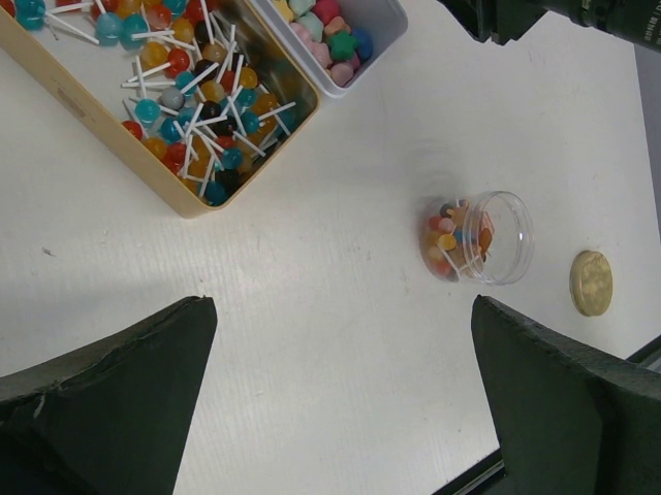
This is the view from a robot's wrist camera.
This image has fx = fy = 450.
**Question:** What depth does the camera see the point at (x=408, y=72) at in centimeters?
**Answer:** 41.2 cm

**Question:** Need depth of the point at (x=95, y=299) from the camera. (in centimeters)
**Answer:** 26.7 cm

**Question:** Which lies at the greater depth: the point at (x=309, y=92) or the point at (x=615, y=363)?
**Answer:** the point at (x=309, y=92)

